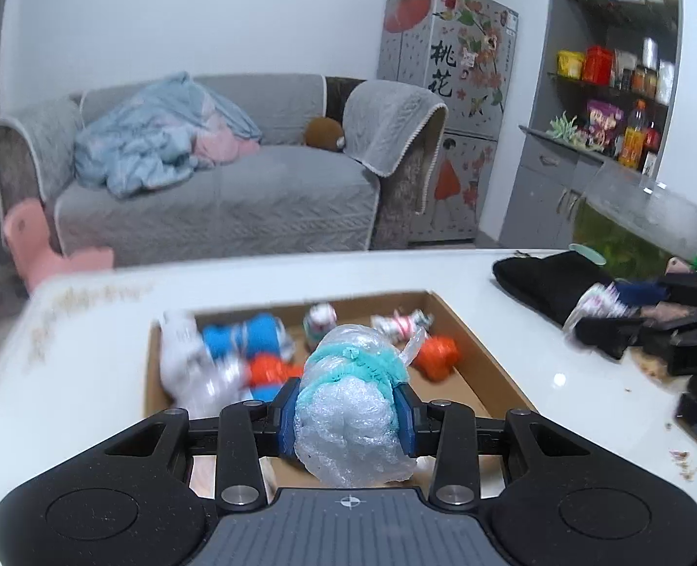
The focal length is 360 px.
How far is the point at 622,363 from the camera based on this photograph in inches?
17.13

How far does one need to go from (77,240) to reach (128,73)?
2.918 feet

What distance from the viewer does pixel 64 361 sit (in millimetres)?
325

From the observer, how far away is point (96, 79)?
47.35 inches

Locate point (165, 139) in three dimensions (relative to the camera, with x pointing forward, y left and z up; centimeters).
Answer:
(109.1, 63.3, 50.9)

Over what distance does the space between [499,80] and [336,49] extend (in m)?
0.801

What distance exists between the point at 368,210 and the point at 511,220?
2.543 ft

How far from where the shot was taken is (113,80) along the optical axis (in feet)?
4.079

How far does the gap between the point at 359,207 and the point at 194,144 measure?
2.159ft

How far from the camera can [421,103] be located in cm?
115.0

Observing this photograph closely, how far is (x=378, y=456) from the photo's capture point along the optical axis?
116mm

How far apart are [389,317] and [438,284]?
152 mm

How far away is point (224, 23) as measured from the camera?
51.61 inches

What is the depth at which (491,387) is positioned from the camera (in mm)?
340

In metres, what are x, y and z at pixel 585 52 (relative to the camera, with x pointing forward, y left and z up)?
(1.204, -1.113, 1.123)

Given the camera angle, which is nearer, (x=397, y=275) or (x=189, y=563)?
(x=189, y=563)

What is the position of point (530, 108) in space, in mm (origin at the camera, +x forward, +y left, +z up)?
(1390, -826, 810)

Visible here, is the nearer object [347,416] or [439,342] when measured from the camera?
[347,416]

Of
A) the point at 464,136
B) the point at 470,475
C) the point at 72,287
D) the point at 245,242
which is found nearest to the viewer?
the point at 470,475

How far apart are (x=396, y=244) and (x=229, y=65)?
3.762 feet

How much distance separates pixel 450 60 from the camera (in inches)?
51.56

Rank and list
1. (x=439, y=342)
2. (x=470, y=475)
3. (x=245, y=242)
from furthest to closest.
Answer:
(x=245, y=242) > (x=439, y=342) > (x=470, y=475)

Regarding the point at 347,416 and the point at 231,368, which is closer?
the point at 347,416
